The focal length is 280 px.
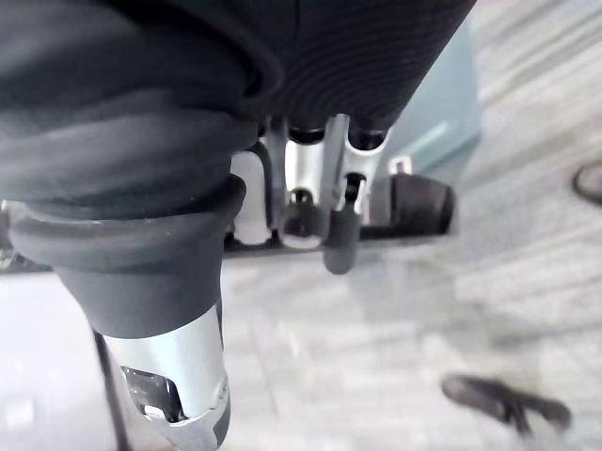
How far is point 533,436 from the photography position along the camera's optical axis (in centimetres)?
49.6

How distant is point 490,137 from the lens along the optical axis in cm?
52.7

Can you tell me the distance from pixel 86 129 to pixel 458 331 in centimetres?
66.3

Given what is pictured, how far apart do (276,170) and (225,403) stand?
0.267 ft

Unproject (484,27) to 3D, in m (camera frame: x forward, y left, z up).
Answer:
(0.535, -0.364, 0.401)

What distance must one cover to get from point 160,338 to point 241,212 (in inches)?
1.83

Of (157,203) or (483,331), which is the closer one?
(157,203)

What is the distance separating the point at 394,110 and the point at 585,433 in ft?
2.292

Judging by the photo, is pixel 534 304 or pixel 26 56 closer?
pixel 26 56

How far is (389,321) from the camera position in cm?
63.8

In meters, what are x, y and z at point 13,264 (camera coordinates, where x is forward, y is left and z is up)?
(0.144, 0.144, -0.014)

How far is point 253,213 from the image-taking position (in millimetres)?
102

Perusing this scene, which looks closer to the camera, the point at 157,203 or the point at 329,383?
the point at 157,203

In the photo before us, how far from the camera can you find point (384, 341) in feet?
2.121

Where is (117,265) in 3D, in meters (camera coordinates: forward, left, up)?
(0.050, 0.031, -0.005)

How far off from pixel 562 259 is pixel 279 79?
24.56 inches

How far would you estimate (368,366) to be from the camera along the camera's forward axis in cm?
67.1

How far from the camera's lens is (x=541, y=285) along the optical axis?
1.608 feet

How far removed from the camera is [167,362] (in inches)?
2.70

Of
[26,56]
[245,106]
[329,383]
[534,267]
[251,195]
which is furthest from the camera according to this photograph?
[329,383]

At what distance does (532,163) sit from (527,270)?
0.612ft

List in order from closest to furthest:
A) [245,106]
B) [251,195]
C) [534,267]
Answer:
[245,106], [251,195], [534,267]

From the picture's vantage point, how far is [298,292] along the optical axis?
787 millimetres
